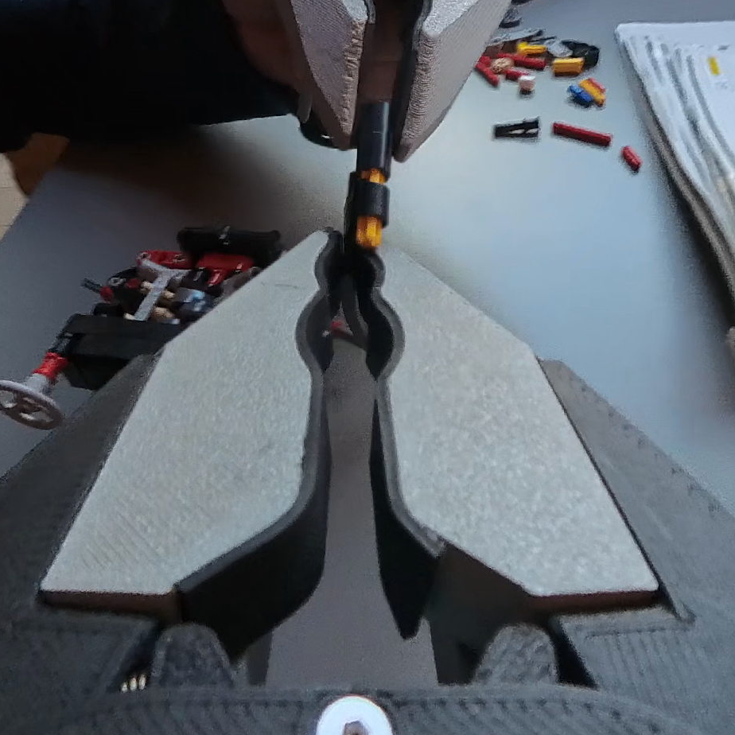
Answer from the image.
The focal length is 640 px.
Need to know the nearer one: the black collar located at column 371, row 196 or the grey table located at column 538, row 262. the black collar
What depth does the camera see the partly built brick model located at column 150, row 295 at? roughly 23 centimeters
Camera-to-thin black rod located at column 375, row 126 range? roughly 13 centimeters
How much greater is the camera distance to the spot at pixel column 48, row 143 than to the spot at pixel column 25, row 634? roughly 96 centimeters
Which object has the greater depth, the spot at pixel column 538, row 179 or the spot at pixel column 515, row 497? the spot at pixel column 538, row 179
